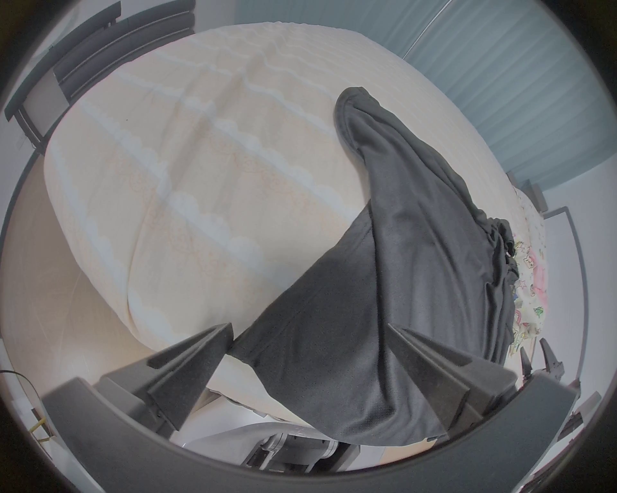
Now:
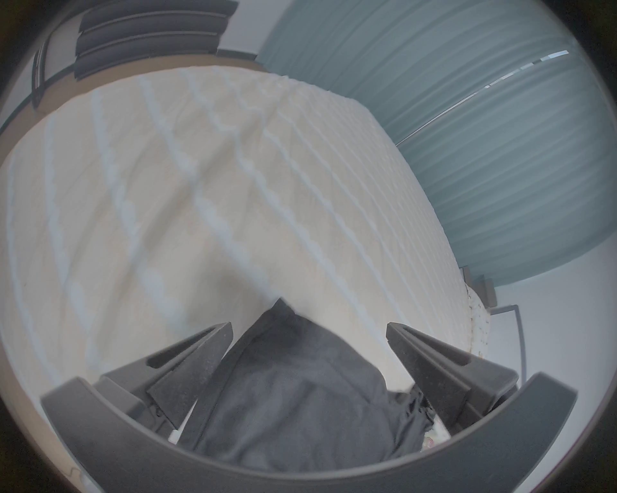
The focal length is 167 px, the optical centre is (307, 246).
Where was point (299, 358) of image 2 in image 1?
[370, 120]
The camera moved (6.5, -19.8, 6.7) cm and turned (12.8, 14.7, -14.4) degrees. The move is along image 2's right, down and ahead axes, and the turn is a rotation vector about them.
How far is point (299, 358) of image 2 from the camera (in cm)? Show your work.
Match in image 1: (370, 120)
Lens distortion: too large to triangulate
Estimated depth ≈ 14.0 cm
